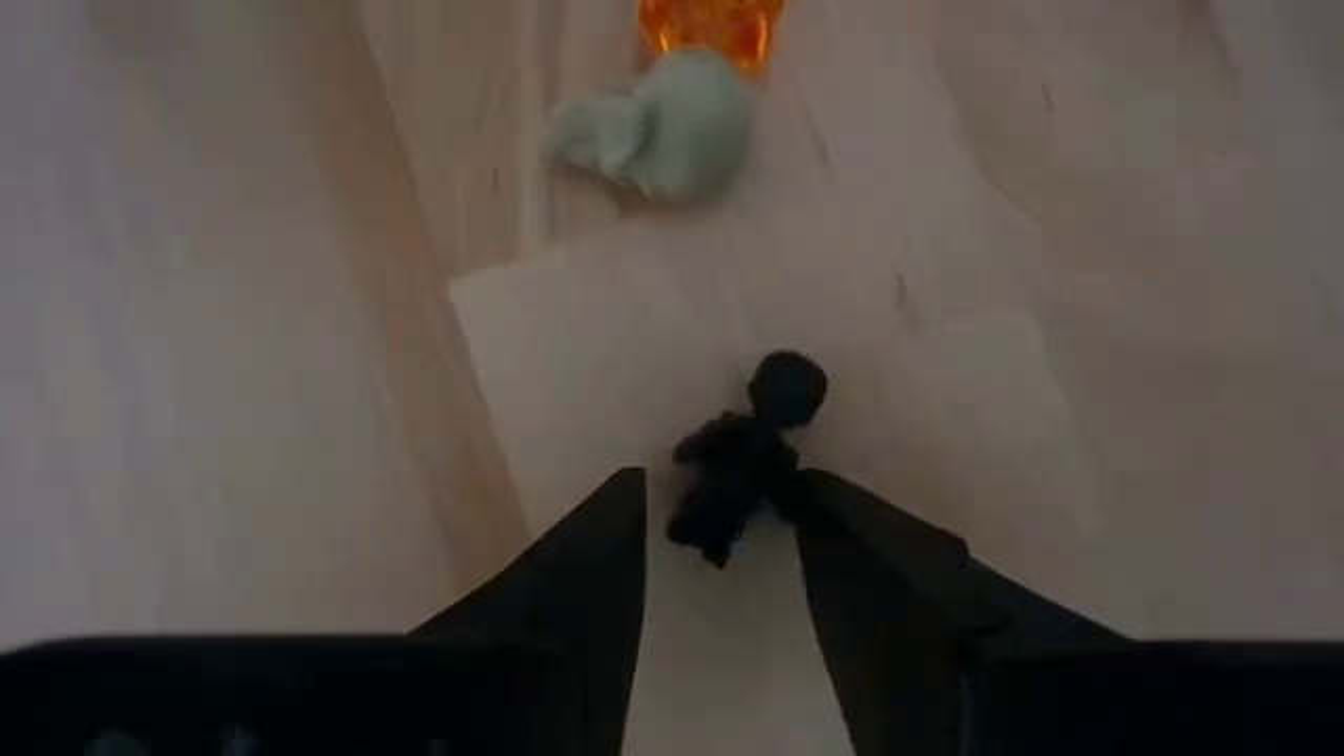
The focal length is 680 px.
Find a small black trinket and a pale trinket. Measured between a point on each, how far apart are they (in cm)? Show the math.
Small black trinket: at (736, 467), depth: about 10.8 cm
Pale trinket: at (662, 127), depth: about 10.4 cm
Offset in the image plane: about 5.4 cm
Depth offset = 10.8 - 10.4 = 0.4 cm
Distance = sqrt(offset in the image plane^2 + depth offset^2) = sqrt(5.4^2 + 0.4^2) = 5.4 cm
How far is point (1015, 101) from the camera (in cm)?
11.7
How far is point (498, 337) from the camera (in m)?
0.12
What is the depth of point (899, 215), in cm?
11.7
